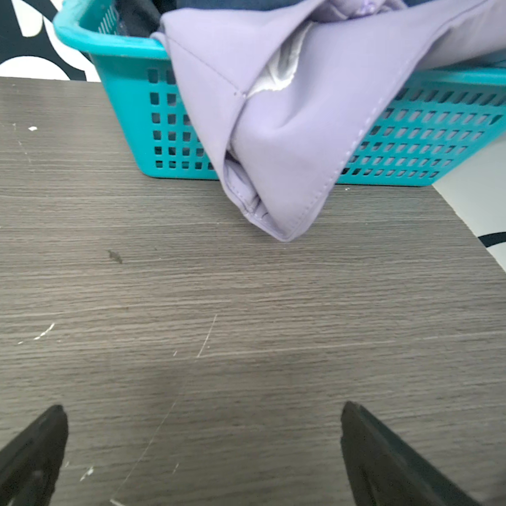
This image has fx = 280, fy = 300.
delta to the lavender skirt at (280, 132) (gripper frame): Right by 3.1 cm, then up by 7.7 cm, then forward by 8.0 cm.
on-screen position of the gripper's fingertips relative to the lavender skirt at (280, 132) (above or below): Below.
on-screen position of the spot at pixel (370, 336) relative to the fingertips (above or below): Above.
